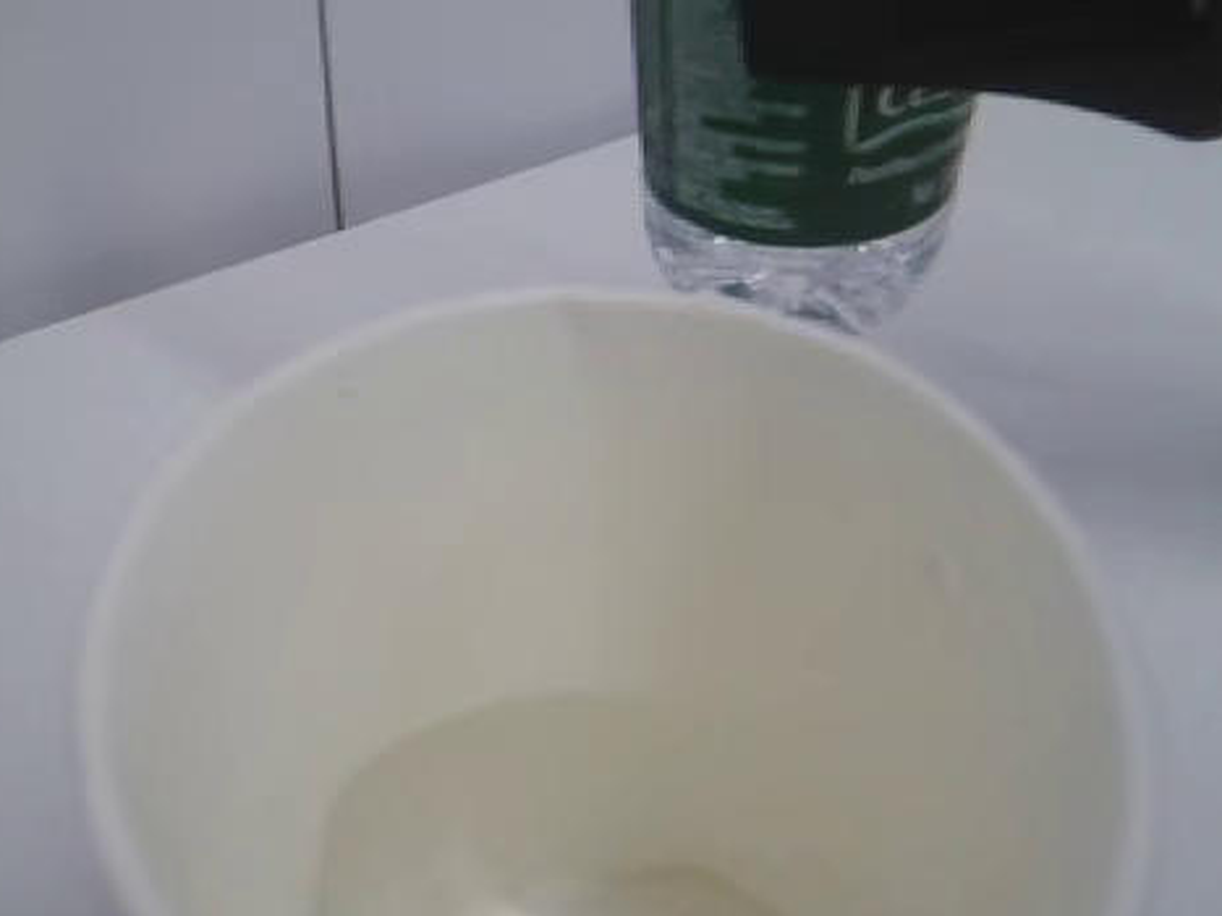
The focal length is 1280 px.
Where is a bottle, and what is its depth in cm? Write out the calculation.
Location: (802, 197)
Opposite edges: (643, 128), (947, 204)
Apparent size = sqrt((947 - 643)^2 + (204 - 128)^2) = 313 px
Physical size: about 5.4 cm
Depth = focal length * physical size / apparent size = 1280 * 5.4 / 313 = 22.1 cm
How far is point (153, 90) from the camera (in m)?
0.381
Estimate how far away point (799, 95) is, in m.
0.203
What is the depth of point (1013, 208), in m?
0.502
